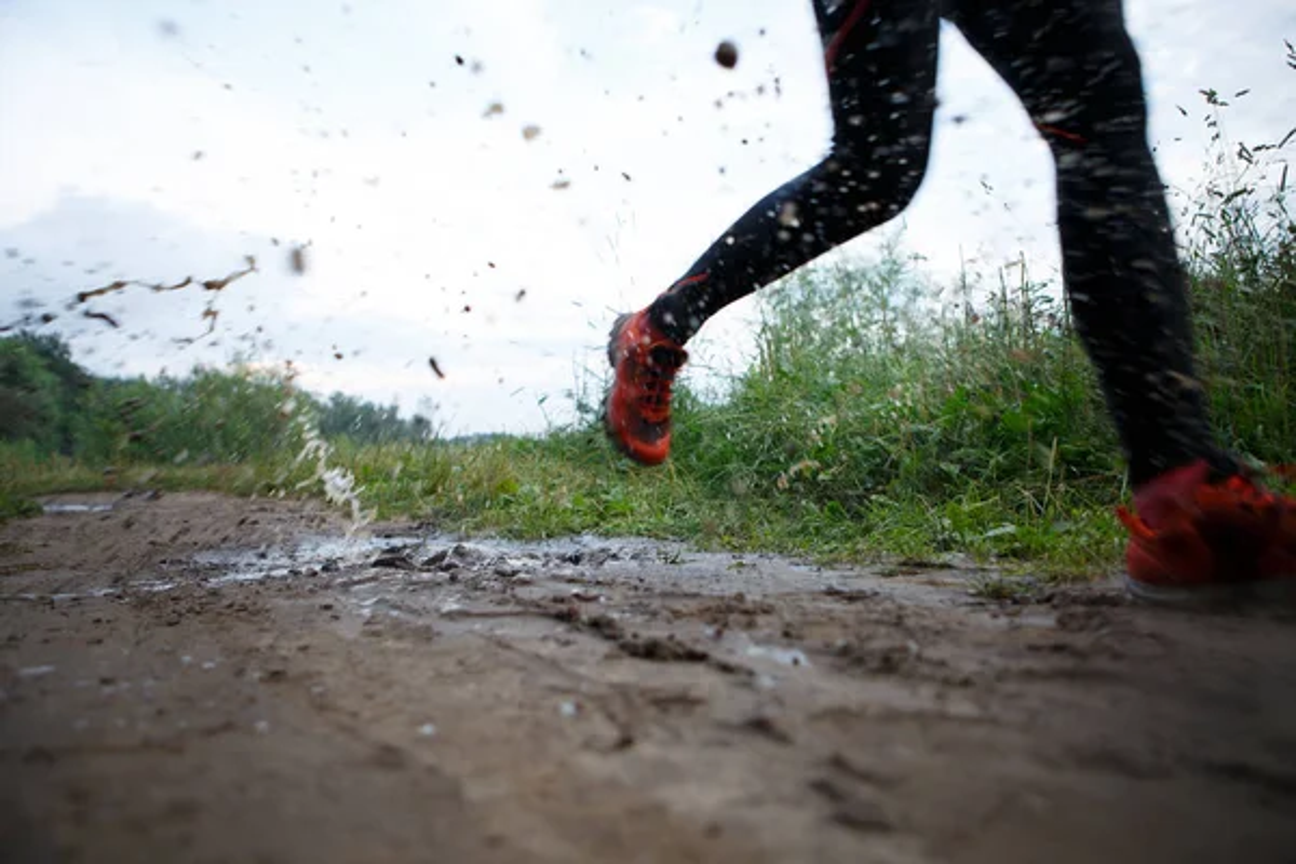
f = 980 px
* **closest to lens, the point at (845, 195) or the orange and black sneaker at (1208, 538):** orange and black sneaker at (1208, 538)
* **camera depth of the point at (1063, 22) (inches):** 48.7
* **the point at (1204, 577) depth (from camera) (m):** 1.139
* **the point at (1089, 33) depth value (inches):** 48.3
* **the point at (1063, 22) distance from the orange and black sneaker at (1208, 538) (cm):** 65.9
